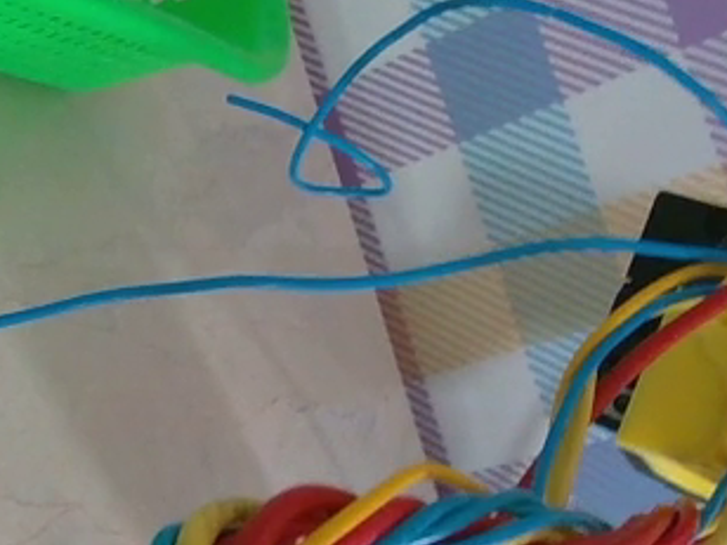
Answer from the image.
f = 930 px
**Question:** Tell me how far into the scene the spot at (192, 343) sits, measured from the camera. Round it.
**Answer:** Close to 0.46 m.

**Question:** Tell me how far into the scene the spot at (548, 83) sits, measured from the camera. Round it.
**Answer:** Close to 0.77 m.

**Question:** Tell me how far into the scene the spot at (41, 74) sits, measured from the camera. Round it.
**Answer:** Close to 0.38 m.

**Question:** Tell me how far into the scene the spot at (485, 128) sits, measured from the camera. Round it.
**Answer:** Close to 0.78 m.

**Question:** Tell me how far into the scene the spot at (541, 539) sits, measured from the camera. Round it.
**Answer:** Close to 0.11 m.

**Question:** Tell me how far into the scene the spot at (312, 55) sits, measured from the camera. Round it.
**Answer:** Close to 0.84 m.

